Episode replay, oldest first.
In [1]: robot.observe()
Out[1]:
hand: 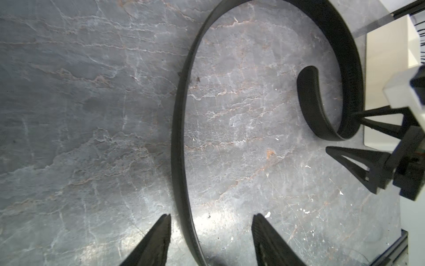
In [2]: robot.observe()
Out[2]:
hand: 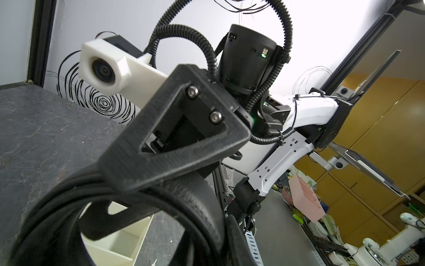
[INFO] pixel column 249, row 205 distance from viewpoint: 466 mm
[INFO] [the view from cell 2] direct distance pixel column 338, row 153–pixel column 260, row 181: 451 mm
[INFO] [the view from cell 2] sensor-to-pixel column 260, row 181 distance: 456 mm
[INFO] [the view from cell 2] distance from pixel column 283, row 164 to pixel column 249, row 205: 158 mm
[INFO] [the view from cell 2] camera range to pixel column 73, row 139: 420 mm
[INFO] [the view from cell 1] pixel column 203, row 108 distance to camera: 173 mm
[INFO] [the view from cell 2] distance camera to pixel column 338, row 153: 648 mm
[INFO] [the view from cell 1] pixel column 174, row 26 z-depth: 156 mm
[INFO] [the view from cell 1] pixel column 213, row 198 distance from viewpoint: 176 mm
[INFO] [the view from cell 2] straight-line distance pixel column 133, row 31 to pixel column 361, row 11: 860 mm
